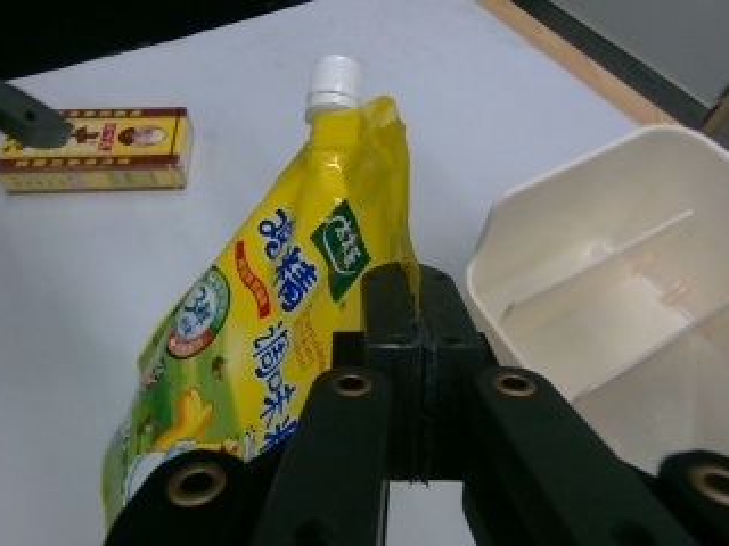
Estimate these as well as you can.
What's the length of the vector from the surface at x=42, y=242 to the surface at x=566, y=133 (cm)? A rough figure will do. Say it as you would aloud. thirty-eight centimetres
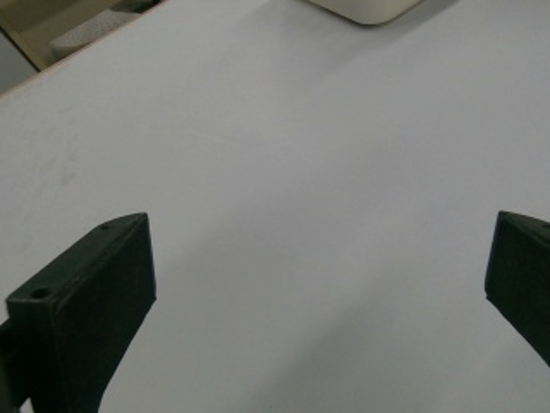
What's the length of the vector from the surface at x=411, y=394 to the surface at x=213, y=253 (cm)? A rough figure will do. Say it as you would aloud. eleven centimetres
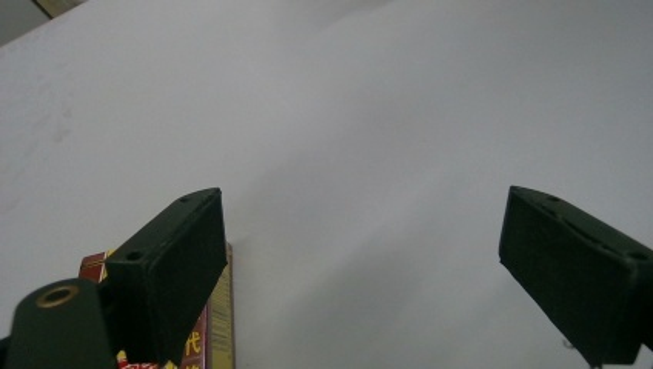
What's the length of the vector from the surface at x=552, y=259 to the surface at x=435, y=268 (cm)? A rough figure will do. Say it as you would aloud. seven centimetres
